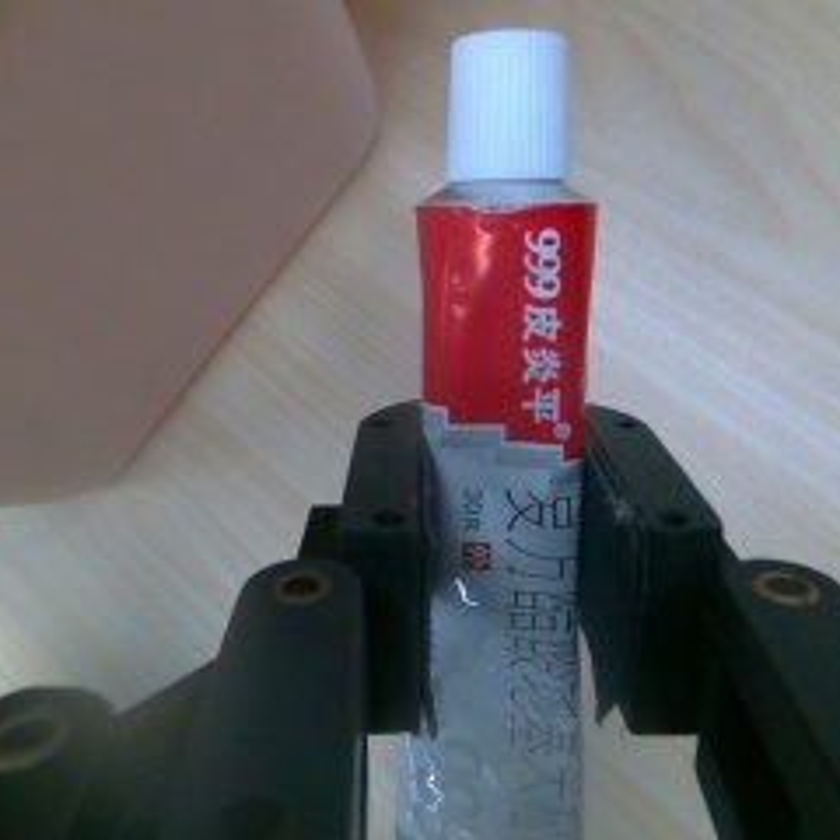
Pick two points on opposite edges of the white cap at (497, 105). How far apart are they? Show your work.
True size ≈ 1.3 cm
Edge pixels: (449, 105), (565, 105)
Size in pixels = 565 - 449 = 116 px
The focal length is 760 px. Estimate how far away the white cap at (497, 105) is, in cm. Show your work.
Depth = focal length · true size / size in pixels = 760 · 1.3 / 116 = 8.5 cm
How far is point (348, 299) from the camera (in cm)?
20.8
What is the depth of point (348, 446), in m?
0.206
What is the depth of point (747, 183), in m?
0.191
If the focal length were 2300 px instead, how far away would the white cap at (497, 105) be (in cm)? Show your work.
Depth = focal length · true size / size in pixels = 2300 · 1.3 / 116 = 25.8 cm
